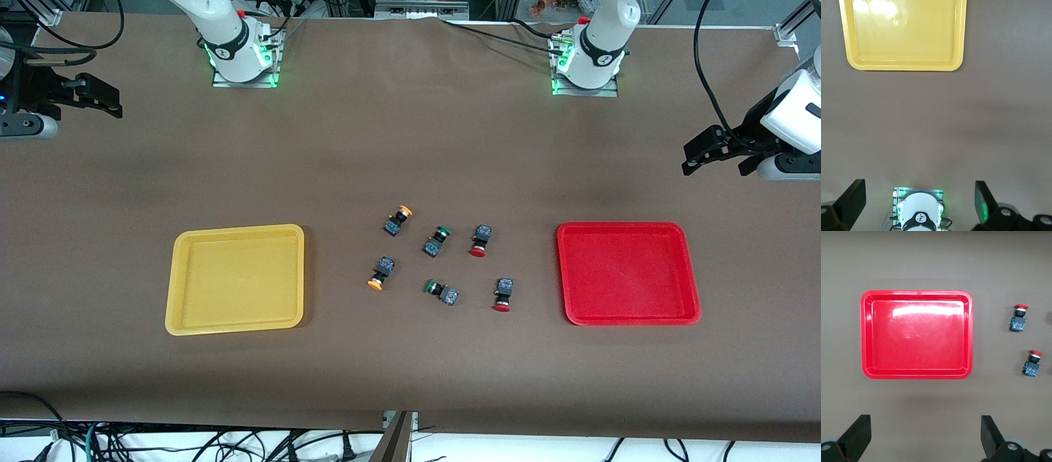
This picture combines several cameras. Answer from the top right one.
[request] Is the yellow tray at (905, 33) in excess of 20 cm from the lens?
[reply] yes
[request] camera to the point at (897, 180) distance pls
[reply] 71 cm
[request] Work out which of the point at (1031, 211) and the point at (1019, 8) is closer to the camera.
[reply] the point at (1019, 8)
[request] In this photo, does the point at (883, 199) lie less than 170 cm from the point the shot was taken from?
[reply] yes
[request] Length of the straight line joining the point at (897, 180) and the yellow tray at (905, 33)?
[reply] 52 cm
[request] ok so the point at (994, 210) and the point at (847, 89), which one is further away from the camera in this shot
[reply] the point at (847, 89)
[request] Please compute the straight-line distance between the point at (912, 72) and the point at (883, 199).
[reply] 51 cm
